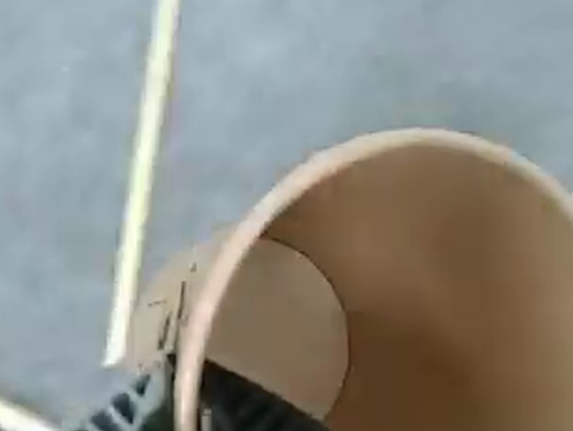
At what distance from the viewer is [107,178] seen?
342 mm

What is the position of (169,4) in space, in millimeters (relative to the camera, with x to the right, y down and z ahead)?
(-50, -89, 367)

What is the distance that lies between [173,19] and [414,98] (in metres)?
0.111

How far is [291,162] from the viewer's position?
36.2cm

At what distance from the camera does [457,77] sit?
389mm

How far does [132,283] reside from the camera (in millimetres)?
333

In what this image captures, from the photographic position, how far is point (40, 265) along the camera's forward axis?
0.327 meters

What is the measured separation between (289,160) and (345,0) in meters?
0.079

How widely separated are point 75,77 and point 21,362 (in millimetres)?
118

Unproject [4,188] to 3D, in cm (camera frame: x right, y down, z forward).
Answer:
(-11.1, -1.1, 33.2)

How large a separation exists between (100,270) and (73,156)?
4.8 cm

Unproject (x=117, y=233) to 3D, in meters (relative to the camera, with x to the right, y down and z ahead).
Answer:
(-0.068, 0.007, 0.337)

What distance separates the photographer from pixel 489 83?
1.285 ft

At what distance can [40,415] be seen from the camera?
311 millimetres

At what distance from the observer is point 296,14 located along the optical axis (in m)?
0.380

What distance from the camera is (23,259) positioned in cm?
32.6

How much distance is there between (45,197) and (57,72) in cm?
5.3

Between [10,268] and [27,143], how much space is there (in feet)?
0.168
